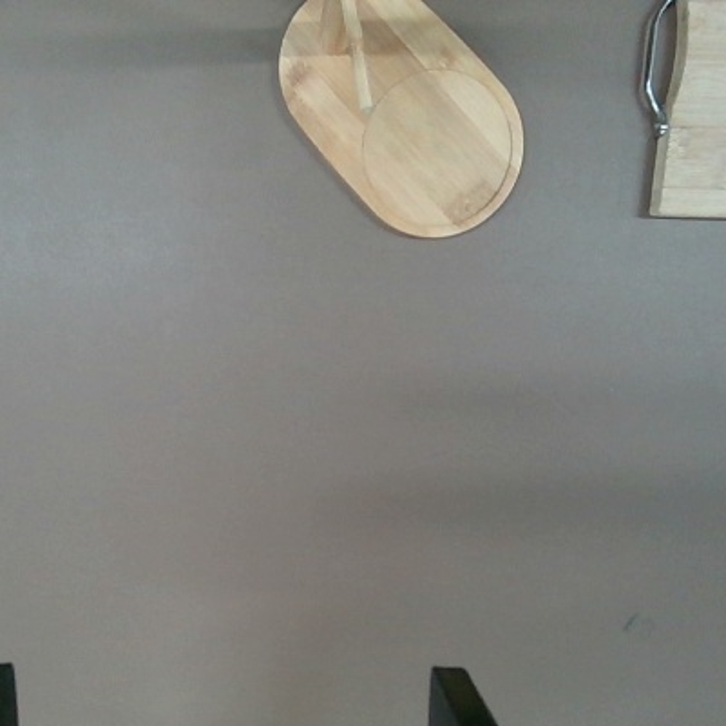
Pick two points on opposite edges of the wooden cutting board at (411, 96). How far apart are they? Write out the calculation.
Actual size ≈ 13.7 cm
Edges: (332, 167), (468, 47)
Apparent size = √((468 − 332)² + (167 − 47)²) = 181 px
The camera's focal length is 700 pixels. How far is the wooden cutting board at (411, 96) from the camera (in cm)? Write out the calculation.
Depth = focal length × actual size / apparent size = 700 × 13.7 / 181 = 53.0 cm
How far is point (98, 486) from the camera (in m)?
0.622
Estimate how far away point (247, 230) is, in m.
0.579
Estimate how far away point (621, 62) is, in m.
0.551
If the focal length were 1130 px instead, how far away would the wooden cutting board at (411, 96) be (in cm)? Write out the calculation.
Depth = focal length × actual size / apparent size = 1130 × 13.7 / 181 = 85.5 cm
